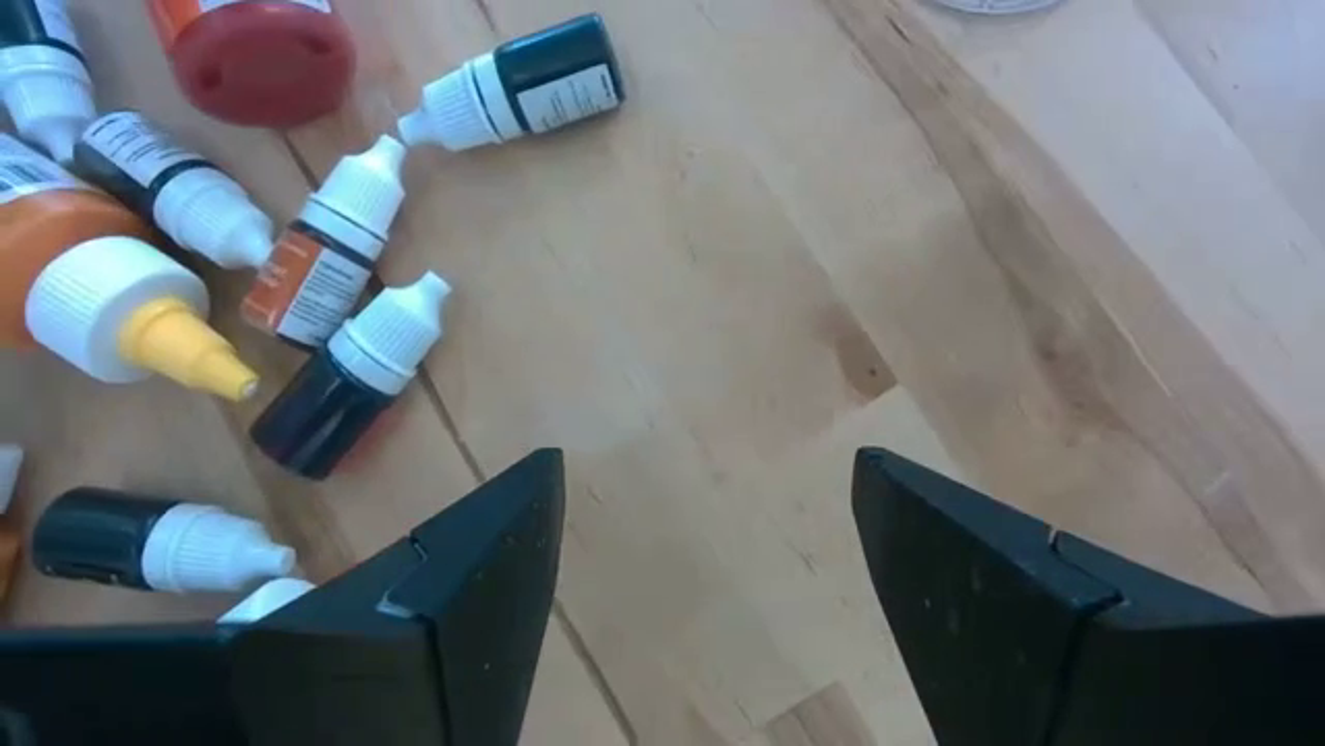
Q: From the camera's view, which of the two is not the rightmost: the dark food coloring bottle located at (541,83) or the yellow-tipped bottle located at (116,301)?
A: the yellow-tipped bottle
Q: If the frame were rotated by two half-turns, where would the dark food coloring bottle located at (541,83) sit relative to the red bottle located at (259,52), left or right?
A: right
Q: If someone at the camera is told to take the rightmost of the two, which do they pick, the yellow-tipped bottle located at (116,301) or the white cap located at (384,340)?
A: the white cap
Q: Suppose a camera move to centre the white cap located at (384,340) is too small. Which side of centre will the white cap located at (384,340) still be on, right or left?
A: left
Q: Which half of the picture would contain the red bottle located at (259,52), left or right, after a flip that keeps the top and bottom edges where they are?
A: right
